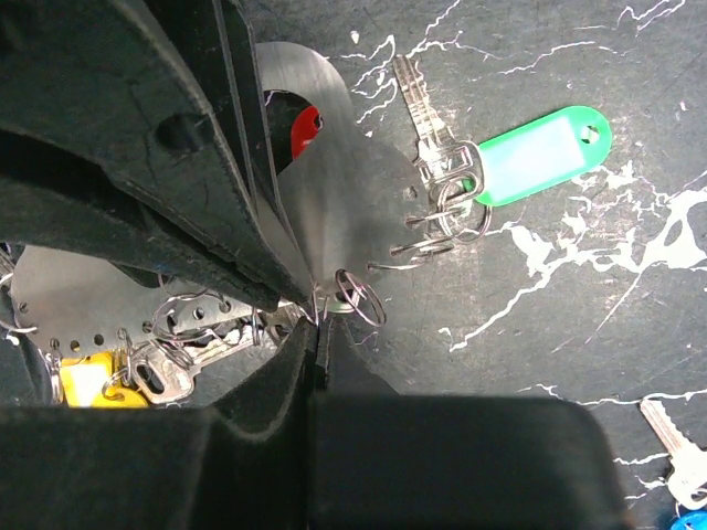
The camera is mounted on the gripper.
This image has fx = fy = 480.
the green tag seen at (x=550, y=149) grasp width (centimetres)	2.2
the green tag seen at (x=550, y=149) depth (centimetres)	16.2
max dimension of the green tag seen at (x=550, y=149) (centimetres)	4.4
